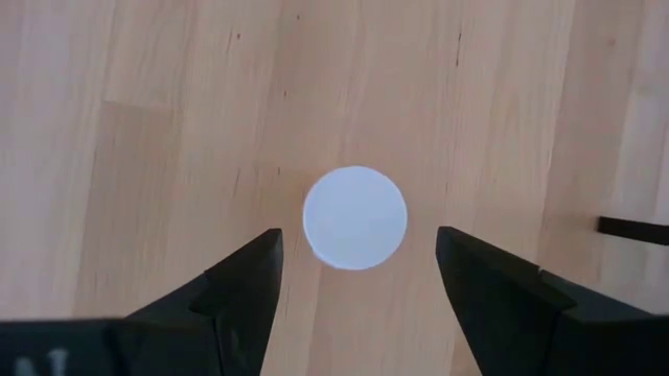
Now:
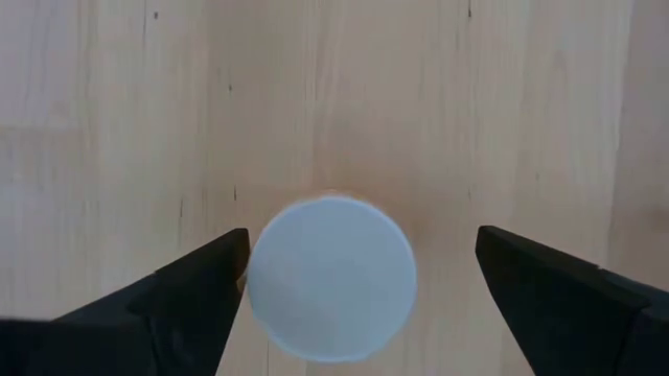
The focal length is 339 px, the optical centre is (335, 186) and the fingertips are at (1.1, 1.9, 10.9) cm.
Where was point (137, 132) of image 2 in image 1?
[214, 117]
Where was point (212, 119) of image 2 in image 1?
[269, 114]
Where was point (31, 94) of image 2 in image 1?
[141, 81]
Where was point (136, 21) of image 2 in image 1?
[223, 39]
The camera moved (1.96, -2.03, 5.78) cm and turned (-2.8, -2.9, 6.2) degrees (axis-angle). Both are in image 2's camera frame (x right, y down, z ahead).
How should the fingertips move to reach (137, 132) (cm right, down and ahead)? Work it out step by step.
In image 1: (214, 117)
Lens distortion: small
Without the rotation = (214, 117) rotated by (2.8, 2.9, -6.2) degrees = (224, 113)
Disparity in x = 224 - 137 = 87 px
Pixels from centre = 224 - 335 = -111 px
Depth = (focal length * move right - pixels from centre * move ahead) / disparity = (339 * 1.96 - (-111) * 5.78) / 87 = (664.44 - (-641.58)) / 87 = 1306.02 / 87 = 15.0 cm
Right of the camera = (x - centre x) * depth / focal length = (137 - 335) * 15.0 / 339 = -8.8 cm
Down from the camera = (y - centre y) * depth / focal length = (132 - 186) * 15.0 / 339 = -2.4 cm
Offset = (right, down, depth) - fingertips = (-8.8, -2.4, 15.0) - (1.1, 1.9, 10.9) = (-9.9, -4.3, 4.1) cm
Between the fingers? no
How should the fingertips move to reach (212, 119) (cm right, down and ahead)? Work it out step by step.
In image 1: (269, 114)
Lens distortion: small
Without the rotation = (269, 114) rotated by (2.8, 2.9, -6.2) degrees = (278, 104)
Disparity in x = 278 - 212 = 66 px
Pixels from centre = 278 - 335 = -57 px
Depth = (focal length * move right - pixels from centre * move ahead) / disparity = (339 * 1.96 - (-57) * 5.78) / 66 = (664.44 - (-329.46)) / 66 = 993.9 / 66 = 15.1 cm
Right of the camera = (x - centre x) * depth / focal length = (212 - 335) * 15.1 / 339 = -5.5 cm
Down from the camera = (y - centre y) * depth / focal length = (119 - 186) * 15.1 / 339 = -3.0 cm
Offset = (right, down, depth) - fingertips = (-5.5, -3.0, 15.1) - (1.1, 1.9, 10.9) = (-6.6, -4.9, 4.2) cm
Between the fingers? no
